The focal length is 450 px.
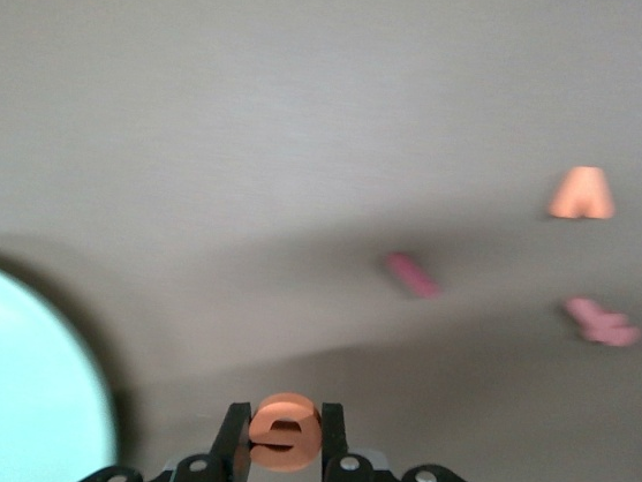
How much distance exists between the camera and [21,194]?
0.235 metres

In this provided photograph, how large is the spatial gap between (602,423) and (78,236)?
0.292 m

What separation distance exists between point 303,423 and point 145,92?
177mm

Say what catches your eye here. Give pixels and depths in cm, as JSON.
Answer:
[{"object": "green plate", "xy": [8, 416], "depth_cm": 24.4}]

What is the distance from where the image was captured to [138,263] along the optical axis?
0.771 ft

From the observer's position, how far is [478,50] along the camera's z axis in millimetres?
212

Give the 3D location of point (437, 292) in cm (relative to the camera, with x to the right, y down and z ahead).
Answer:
(5.9, 2.6, 22.7)

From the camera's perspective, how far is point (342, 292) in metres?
0.230

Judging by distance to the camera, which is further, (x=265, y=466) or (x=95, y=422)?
(x=95, y=422)

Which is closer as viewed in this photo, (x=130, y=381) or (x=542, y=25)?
(x=542, y=25)

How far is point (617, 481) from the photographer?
232mm

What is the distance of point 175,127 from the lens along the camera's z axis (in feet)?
0.741

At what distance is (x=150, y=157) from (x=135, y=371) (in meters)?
0.117

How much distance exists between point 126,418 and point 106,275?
0.083m

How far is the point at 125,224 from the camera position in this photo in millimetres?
233

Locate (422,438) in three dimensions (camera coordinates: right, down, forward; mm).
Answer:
(55, 107, 237)

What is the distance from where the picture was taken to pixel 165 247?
23.3 centimetres

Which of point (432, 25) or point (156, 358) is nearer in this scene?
point (432, 25)
